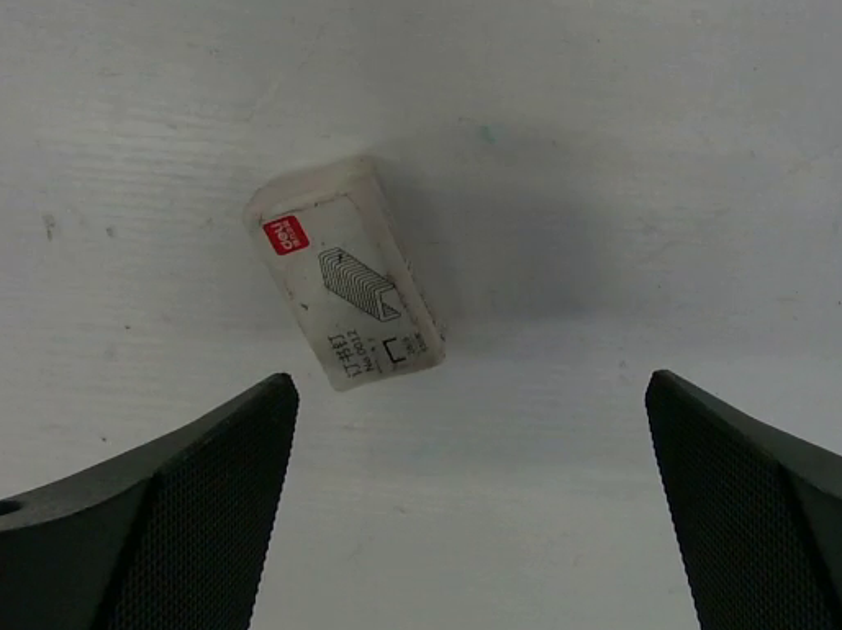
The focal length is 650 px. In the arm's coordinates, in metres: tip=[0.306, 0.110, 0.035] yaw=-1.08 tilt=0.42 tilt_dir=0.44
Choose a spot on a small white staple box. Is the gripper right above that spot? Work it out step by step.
Small white staple box: pixel (346, 275)
Spot straight below the gripper: (470, 310)
Offset right in the image ≈ -0.029 m
Offset up in the image ≈ 0.019 m
Image right, in the arm's axes = (cos(yaw), sin(yaw)) = (cos(-1.08), sin(-1.08)) = (0.471, -0.882)
Image up, in the arm's axes = (-sin(yaw), cos(yaw)) = (0.882, 0.471)
Move = offset right · image right + offset up · image up = -0.029 · (0.471, -0.882) + 0.019 · (0.882, 0.471) = (0.003, 0.035) m
Target = tip + move = (0.306, 0.110) + (0.003, 0.035) = (0.309, 0.145) m
Distance to move = √(0.003² + 0.035²) = 0.035 m
Lined up (within 0.02 m)? 0.035 ≥ 0.02, so no
